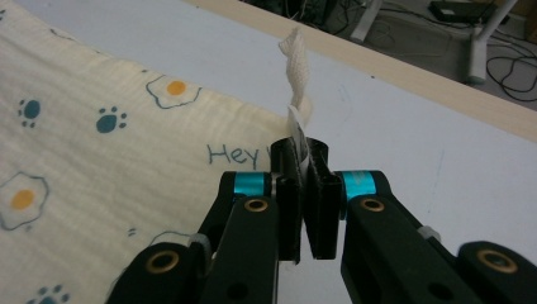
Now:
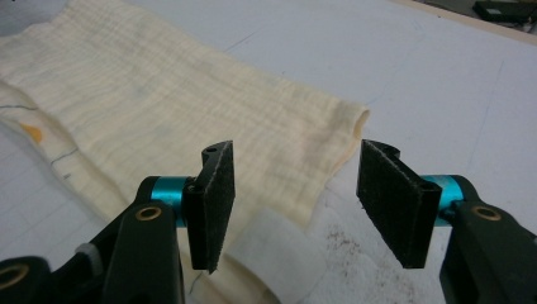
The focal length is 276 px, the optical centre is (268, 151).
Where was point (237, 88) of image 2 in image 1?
[70, 234]
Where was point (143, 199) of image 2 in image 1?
on the gripper
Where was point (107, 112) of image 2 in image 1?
out of view
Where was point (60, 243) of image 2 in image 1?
out of view
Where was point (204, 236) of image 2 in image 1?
on the gripper
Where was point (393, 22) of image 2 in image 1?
[315, 88]
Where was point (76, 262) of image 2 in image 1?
on the gripper
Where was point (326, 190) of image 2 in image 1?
out of view
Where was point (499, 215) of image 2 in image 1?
on the gripper
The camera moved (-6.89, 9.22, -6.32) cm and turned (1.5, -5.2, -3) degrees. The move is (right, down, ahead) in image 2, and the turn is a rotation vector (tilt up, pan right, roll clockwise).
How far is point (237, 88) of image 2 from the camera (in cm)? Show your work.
In image 1: (70, 234)
Lens distortion: small
Without the rotation = (70, 234) rotated by (-1.5, 5.2, 3) degrees = (100, 227)
Disparity in y = 227 - 88 = 139 px
Pixels from centre = 227 - 151 = 76 px
Depth = (focal length * move down - pixels from centre * move ahead) / disparity = (276 * 9.22 - 76 * (-6.32)) / 139 = (2544.72 - (-480.32)) / 139 = 3025.04 / 139 = 21.8 cm
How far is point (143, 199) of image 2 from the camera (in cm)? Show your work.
In image 1: it moves with the camera, so can't triangulate
Depth ≈ 7.4 cm
